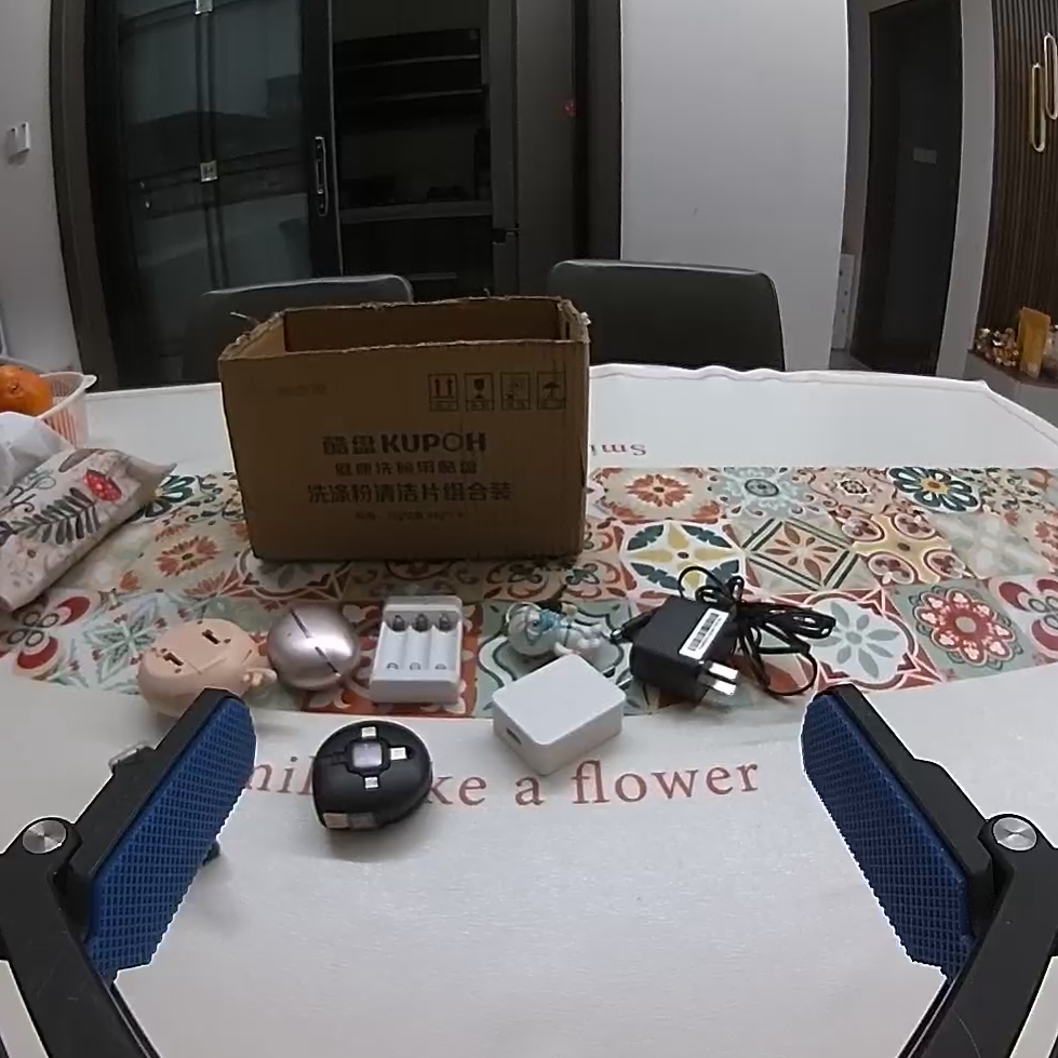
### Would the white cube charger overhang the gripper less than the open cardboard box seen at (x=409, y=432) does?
Yes

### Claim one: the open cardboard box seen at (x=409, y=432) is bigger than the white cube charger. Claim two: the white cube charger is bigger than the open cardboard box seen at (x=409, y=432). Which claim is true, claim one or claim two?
Claim one

